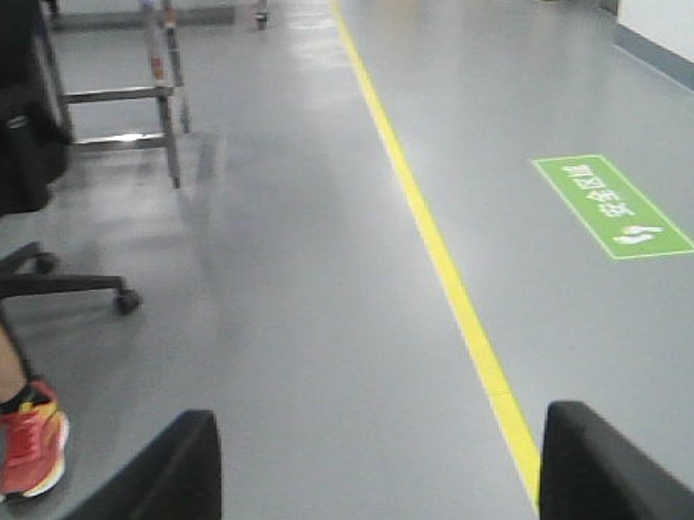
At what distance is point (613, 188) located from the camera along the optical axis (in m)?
2.477

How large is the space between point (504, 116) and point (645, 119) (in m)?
0.569

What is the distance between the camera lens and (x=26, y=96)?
149.1 centimetres

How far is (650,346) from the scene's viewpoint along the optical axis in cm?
173.7

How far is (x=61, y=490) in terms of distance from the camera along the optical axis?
57.08 inches

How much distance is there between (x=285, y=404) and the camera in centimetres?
162.8

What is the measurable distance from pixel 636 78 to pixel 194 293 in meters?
2.474

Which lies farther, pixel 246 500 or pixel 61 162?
pixel 61 162

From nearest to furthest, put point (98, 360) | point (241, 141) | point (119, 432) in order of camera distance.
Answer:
point (119, 432), point (98, 360), point (241, 141)

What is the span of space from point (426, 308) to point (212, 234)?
2.511 feet

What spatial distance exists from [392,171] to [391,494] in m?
1.488

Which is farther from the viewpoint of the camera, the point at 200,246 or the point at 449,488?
the point at 200,246

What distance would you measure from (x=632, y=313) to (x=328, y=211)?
100.6cm

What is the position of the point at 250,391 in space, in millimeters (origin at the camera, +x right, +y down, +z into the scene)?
(-214, 292, 1675)

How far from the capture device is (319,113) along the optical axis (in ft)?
10.577

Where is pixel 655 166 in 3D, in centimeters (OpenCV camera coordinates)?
(108.5, -32.8, 261.2)

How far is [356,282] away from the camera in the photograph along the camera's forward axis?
203.9 centimetres

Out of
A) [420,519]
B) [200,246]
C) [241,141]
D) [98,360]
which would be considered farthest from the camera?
[241,141]

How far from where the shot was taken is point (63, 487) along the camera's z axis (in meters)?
1.459

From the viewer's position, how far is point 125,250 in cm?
225.2

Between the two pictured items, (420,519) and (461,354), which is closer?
(420,519)

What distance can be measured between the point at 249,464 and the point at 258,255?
82.9cm

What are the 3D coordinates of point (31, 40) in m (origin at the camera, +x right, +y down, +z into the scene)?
(-0.633, -0.442, 1.552)
